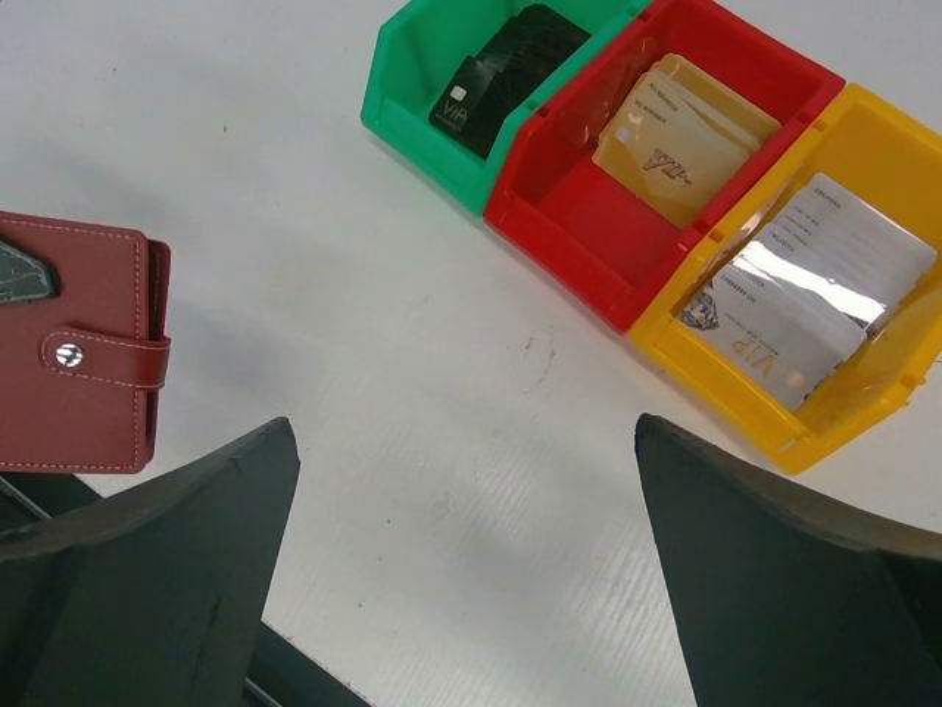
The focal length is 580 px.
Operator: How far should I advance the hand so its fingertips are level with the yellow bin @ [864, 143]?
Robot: 21.9 cm.
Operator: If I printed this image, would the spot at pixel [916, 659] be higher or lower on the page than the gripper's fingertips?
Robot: Lower.
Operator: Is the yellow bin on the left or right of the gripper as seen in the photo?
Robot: Right.
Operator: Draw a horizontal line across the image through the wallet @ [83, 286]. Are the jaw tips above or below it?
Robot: Below.
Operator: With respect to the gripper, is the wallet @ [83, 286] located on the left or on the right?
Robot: Left.
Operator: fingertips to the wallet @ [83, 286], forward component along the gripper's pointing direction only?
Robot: 8.1 cm.
